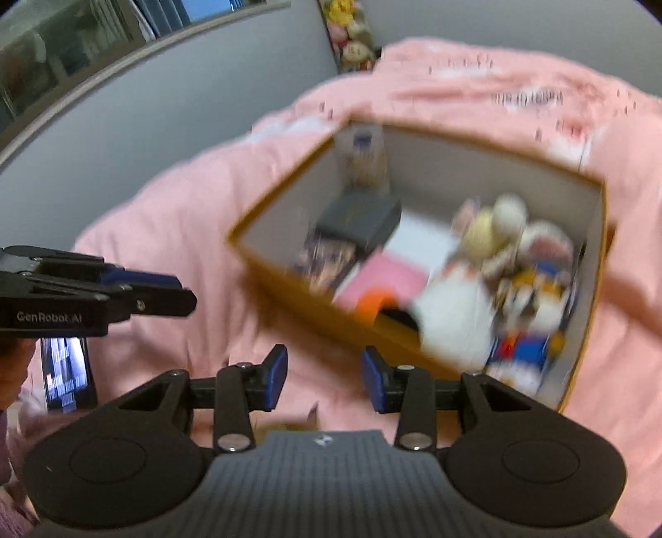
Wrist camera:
### Is pixel (120, 278) at a shallower depth than pixel (513, 236)? Answer yes or no.
yes

### How far away does pixel (188, 192) sit from the point where this was shot? Roughly is fine. Say it as you would aloud.
twelve inches

### Work out how far pixel (222, 337) is from the camera's viewpoint. Roughly is fine. Say it as you would aloud.
twelve inches

### What is the depth value of pixel (493, 327)? Roughly is fine. Say it as you would aloud.
nine inches

